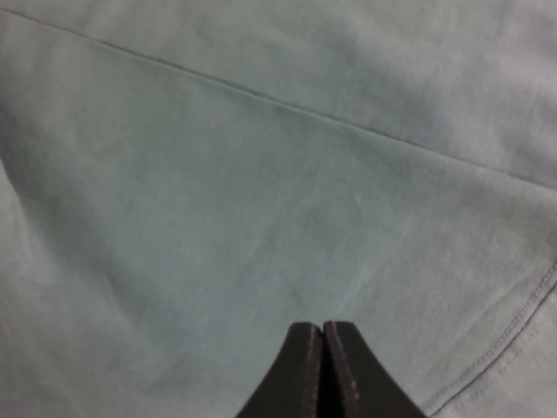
- What's the range from the camera to the spot at 502,195? Measure in inches.
- 7.9 in
- I want to know how far the spot at 458,326 is from the camera. Measure in inches.
- 7.6 in
- Camera-to-spot at 550,253 range? Measure in inches.
- 7.6 in
- Need depth of the spot at 103,348 from the camera. Measure in inches.
- 8.2 in
- Estimate the real-world distance between the spot at 38,345 and the spot at 458,326. Measure in inches.
- 6.0 in
- Quick one: depth of the spot at 462,288? Measure in inches.
- 7.7 in
- Based on this photo, what's the distance between the spot at 227,279 and the spot at 103,348? Measure in inches.
- 2.0 in
